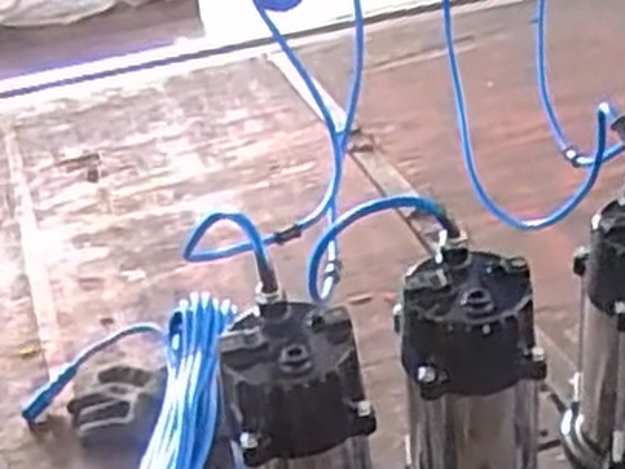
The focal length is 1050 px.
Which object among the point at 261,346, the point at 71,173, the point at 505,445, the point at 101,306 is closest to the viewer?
the point at 261,346

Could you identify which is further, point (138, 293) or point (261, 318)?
point (138, 293)

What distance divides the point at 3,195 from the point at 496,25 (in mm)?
747

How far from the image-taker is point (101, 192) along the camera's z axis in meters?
1.315

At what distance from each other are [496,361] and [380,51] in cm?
92.1

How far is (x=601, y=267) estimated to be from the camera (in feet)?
2.402

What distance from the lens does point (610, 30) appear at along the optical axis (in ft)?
4.600

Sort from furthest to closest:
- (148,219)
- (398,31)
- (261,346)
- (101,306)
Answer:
(398,31), (148,219), (101,306), (261,346)

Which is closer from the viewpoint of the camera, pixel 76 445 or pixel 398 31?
pixel 76 445

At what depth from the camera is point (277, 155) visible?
1334mm

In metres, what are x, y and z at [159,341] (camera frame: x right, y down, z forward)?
(-0.147, 0.103, 1.019)

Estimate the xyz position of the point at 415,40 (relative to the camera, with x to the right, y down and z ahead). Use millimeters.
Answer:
(154, -289, 1550)

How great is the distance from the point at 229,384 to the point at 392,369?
35.3 cm

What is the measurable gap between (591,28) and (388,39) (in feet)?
1.002

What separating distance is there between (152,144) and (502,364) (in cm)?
80.5

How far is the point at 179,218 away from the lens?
1.235 m

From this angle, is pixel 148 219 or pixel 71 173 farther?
pixel 71 173

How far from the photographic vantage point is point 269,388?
0.629 meters

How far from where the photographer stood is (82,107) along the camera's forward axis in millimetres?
1515

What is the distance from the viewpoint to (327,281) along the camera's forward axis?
885mm

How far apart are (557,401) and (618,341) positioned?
188 millimetres

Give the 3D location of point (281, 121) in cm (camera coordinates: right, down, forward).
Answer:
(-4.1, -15.3, 140.9)

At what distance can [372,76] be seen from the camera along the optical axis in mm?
1421
